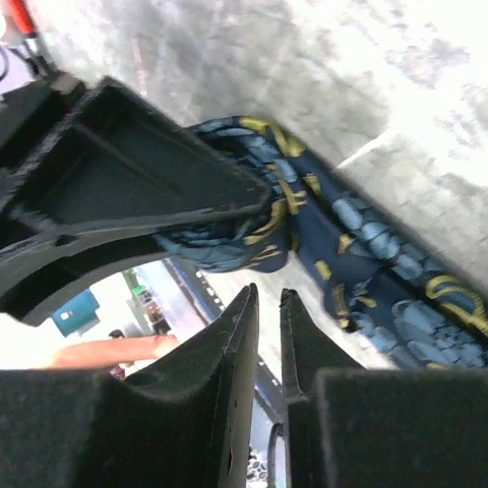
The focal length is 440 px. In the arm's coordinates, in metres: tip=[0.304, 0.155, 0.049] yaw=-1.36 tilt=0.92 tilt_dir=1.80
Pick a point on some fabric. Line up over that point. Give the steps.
Fabric: pixel (395, 297)
Spot straight below the gripper: (332, 256)
Gap right in the image ~ 0.028 m
Gap up in the image ~ 0.004 m
Image right, in the arm's axes = (cos(yaw), sin(yaw)) = (cos(-1.36), sin(-1.36)) = (0.209, -0.978)
Image up, in the arm's axes = (-sin(yaw), cos(yaw)) = (0.978, 0.209)
Move = gap right * image right + gap up * image up = 0.028 * (0.209, -0.978) + 0.004 * (0.978, 0.209) = (0.010, -0.027) m
Target = tip + move = (0.304, 0.155) + (0.010, -0.027) = (0.314, 0.128) m
Length of the move = sqrt(0.010**2 + (-0.027)**2) = 0.029 m
Lined up before moving (within 0.02 m)? 0.029 >= 0.02, so no
